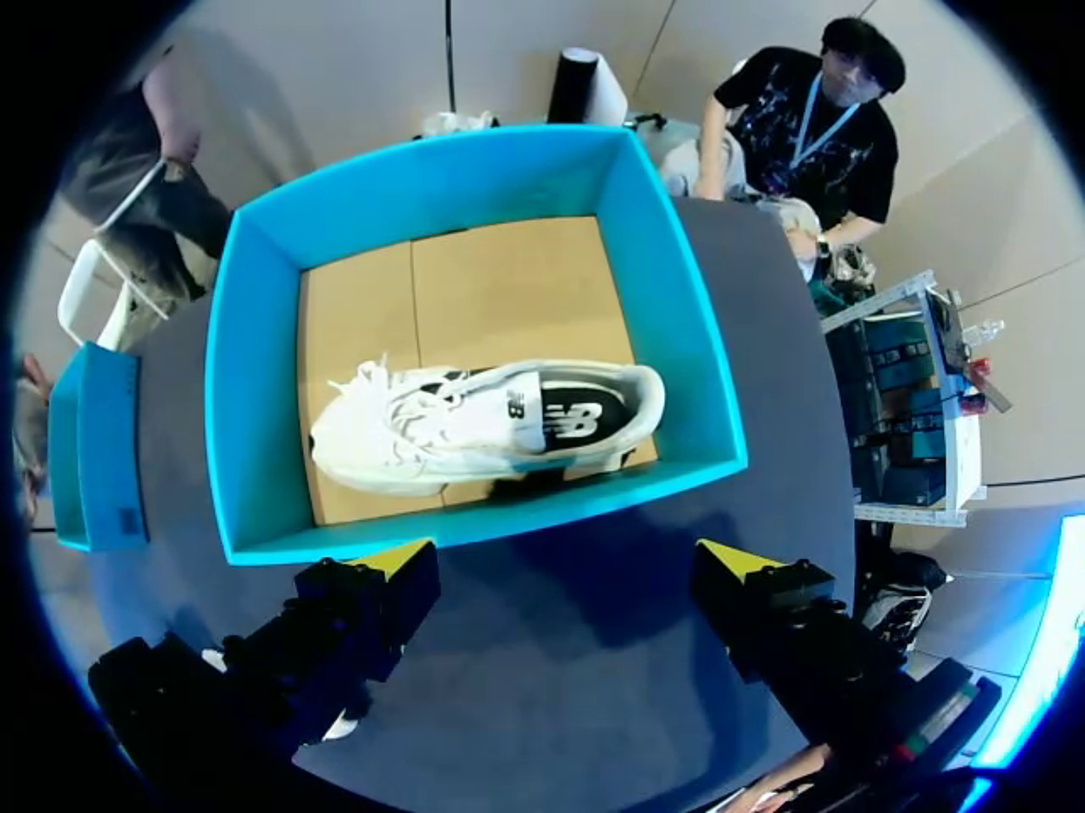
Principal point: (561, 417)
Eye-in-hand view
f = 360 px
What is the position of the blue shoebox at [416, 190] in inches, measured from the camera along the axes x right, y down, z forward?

(-5.4, -8.2, 10.2)

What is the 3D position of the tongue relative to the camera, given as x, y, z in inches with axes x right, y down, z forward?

(-1.7, 0.0, 8.9)

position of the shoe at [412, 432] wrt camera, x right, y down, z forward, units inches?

(-4.2, 0.4, 9.2)

